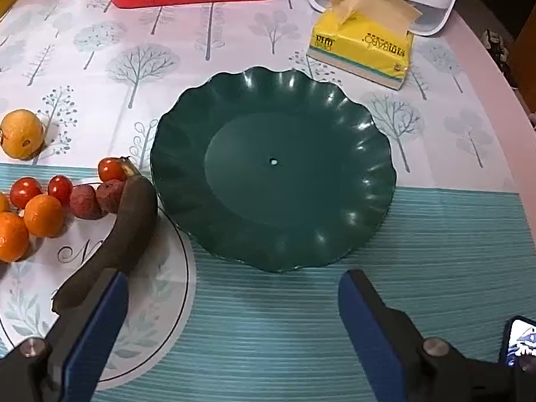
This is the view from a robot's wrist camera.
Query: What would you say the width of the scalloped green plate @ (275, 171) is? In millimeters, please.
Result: About 230 millimeters across.
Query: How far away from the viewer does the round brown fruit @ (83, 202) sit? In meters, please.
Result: 0.296 meters.
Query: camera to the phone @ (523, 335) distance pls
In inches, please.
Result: I'd estimate 9.4 inches.
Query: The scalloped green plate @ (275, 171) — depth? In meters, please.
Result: I'd say 0.343 meters.
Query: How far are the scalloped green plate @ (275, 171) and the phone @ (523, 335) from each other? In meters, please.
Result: Somewhere around 0.309 meters.
